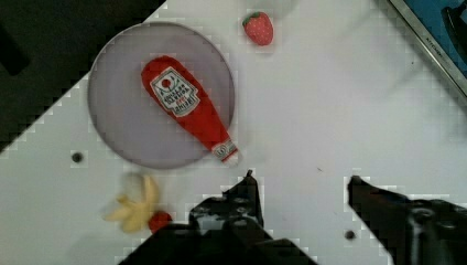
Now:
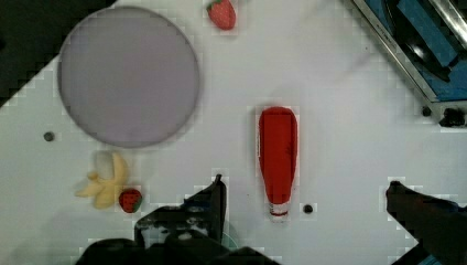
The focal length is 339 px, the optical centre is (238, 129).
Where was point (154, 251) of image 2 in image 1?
on the gripper
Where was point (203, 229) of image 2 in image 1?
on the gripper
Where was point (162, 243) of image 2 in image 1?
on the gripper
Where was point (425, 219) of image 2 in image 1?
on the gripper
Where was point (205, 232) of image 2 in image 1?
on the gripper
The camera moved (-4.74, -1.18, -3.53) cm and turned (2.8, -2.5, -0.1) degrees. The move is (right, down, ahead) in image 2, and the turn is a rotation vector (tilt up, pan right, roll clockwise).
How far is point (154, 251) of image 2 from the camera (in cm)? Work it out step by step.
Match in image 1: it moves with the camera, so can't triangulate
Estimated depth ≈ 10.2 cm
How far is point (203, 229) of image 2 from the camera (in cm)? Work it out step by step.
Match in image 1: it moves with the camera, so can't triangulate
Estimated depth ≈ 11.0 cm
